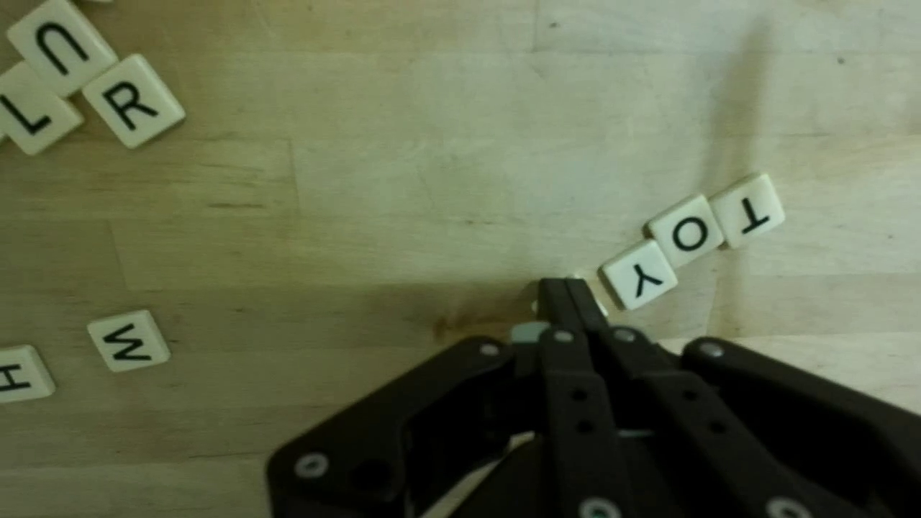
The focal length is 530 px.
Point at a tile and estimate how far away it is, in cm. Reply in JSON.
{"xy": [135, 103], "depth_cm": 14.0}
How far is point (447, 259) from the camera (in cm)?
16.8
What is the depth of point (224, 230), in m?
0.160
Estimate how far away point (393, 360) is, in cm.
18.2
